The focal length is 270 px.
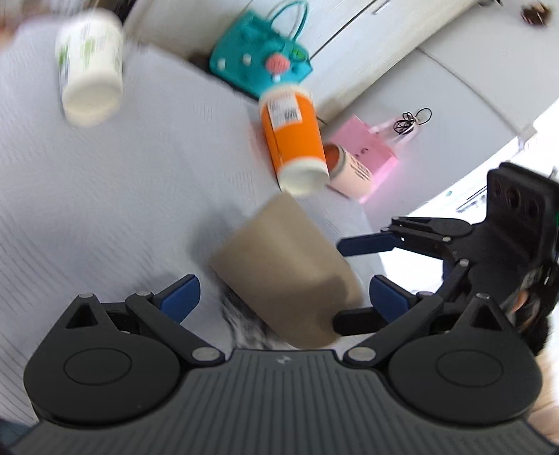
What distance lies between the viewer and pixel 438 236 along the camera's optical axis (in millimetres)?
190

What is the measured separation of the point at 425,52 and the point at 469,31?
271 millimetres

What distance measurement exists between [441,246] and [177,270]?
0.639ft

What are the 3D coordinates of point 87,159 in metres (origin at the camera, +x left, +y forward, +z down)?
(0.138, 0.149, -0.047)

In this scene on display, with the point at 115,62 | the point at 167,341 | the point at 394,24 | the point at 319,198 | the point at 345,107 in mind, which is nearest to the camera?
the point at 167,341

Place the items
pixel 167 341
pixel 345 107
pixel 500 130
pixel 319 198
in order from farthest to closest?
pixel 345 107 → pixel 500 130 → pixel 319 198 → pixel 167 341

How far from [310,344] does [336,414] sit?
144mm

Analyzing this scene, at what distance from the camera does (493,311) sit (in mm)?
67

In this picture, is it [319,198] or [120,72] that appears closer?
[120,72]

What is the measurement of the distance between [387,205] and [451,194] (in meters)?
0.250

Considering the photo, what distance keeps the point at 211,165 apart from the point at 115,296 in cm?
15.5

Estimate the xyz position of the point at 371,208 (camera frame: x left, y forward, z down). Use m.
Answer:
(-0.356, 0.986, -0.073)

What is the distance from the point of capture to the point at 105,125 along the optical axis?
0.172 meters

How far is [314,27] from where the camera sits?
77.6 centimetres

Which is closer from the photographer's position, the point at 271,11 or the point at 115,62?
the point at 115,62

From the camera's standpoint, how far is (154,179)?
0.188 meters

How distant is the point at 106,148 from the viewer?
165 millimetres

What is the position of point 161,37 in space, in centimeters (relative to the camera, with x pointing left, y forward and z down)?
(40.2, 65.7, -63.4)

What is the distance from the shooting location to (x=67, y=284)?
108 millimetres

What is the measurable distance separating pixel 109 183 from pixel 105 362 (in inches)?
5.82

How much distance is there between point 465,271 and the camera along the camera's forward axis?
139 mm

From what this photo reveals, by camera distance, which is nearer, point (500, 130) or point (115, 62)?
point (115, 62)

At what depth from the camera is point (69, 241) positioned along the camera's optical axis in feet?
0.390
